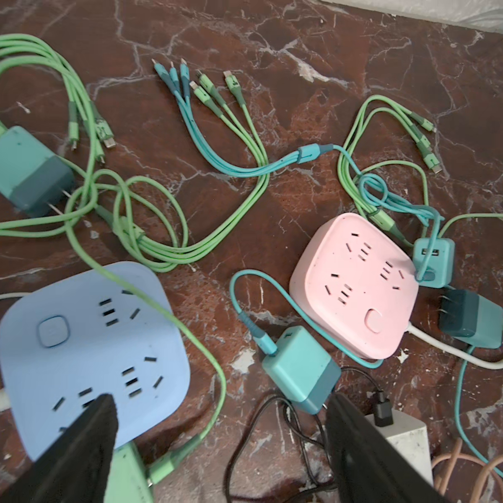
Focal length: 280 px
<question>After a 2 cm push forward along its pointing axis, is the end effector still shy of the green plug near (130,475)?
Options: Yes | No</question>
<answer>Yes</answer>
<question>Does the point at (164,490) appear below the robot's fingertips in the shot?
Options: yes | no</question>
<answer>yes</answer>
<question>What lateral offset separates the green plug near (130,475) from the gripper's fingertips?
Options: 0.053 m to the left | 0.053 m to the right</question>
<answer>0.053 m to the left</answer>
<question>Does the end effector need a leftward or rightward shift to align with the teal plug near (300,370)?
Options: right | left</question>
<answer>right</answer>
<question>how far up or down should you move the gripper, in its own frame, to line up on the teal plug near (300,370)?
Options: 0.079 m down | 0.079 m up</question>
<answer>0.079 m down</answer>
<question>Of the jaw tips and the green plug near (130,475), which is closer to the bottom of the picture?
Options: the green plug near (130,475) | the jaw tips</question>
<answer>the green plug near (130,475)</answer>
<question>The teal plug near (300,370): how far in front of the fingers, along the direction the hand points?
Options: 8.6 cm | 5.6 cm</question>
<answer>8.6 cm</answer>
